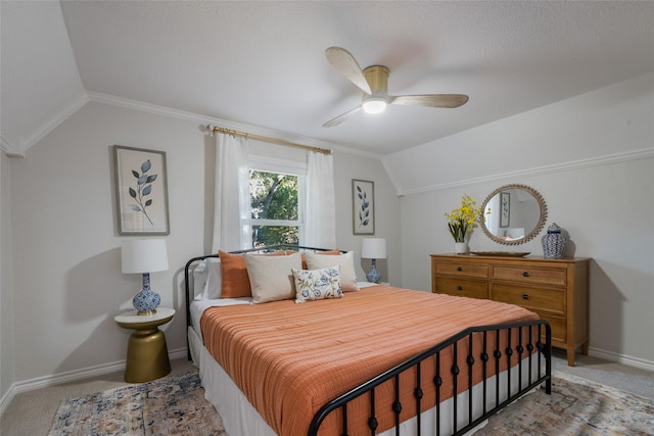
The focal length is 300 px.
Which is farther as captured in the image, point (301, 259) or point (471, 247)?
point (471, 247)

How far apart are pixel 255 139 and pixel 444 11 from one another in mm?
2381

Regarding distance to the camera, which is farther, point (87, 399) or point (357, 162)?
point (357, 162)

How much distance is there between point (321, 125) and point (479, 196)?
7.53 feet

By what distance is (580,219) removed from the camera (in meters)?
3.14

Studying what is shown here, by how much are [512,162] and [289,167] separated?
8.84 ft

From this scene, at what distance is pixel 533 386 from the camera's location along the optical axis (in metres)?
2.05

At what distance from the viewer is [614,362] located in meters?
2.83

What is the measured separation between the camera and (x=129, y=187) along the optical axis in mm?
2807

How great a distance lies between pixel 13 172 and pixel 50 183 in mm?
227

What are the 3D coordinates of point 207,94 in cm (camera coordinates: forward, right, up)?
(273, -107, 111)

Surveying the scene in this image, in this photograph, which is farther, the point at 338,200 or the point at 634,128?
the point at 338,200

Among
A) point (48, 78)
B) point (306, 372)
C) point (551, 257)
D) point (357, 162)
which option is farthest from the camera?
point (357, 162)

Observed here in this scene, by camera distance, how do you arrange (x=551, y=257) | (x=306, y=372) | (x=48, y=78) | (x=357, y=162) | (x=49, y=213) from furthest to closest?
(x=357, y=162), (x=551, y=257), (x=49, y=213), (x=48, y=78), (x=306, y=372)

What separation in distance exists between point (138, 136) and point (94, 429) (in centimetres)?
236

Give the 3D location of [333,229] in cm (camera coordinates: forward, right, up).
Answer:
(405, 9, -15)

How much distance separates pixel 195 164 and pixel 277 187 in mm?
1012

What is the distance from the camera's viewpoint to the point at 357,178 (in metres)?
4.54

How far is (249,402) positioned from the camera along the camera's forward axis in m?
1.55

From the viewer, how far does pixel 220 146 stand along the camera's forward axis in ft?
10.6

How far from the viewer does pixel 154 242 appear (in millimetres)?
2562

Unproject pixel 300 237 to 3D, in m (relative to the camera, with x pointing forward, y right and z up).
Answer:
(3.97, -0.34, -0.25)

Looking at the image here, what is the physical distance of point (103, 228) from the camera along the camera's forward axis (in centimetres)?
271
